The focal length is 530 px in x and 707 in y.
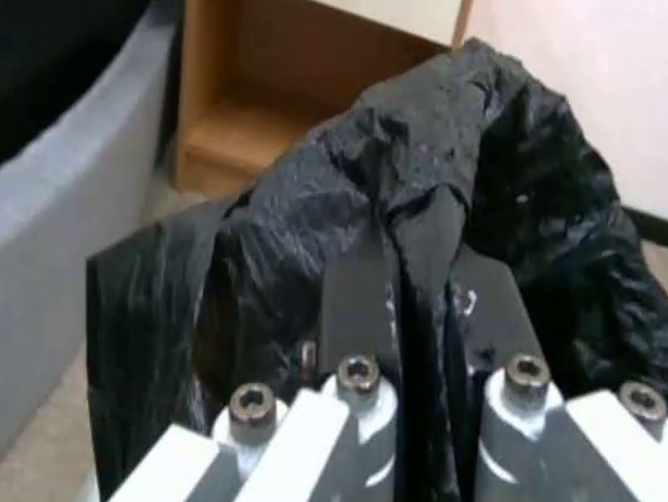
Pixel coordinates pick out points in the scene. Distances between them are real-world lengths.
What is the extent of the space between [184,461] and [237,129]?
900 millimetres

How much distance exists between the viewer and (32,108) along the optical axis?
1.699ft

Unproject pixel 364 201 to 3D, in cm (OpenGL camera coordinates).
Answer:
(0.8, 1.0, -13.7)

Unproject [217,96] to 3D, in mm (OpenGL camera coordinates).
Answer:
(-216, 216, -1006)

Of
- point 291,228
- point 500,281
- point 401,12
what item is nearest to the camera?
point 500,281

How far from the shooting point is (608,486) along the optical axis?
0.067 metres

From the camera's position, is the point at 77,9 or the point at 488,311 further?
the point at 77,9

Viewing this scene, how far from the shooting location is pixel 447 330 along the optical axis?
0.105m

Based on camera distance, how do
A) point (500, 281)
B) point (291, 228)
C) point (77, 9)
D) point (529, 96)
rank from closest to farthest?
1. point (500, 281)
2. point (291, 228)
3. point (529, 96)
4. point (77, 9)

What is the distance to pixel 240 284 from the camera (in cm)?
13.5

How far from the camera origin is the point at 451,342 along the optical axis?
102mm

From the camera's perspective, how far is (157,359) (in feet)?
0.464

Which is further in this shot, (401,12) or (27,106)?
(401,12)

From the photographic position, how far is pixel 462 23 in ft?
2.478

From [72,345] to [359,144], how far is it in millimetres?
559

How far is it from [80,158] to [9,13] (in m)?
0.116

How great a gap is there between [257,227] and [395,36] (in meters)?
0.998

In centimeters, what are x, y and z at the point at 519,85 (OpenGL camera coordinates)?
(5.7, 3.8, -16.2)

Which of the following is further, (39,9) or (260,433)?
(39,9)

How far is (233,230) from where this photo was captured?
0.453ft

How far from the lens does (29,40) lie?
0.497 metres

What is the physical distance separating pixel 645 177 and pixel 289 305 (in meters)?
1.250

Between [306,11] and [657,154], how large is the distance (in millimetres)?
792
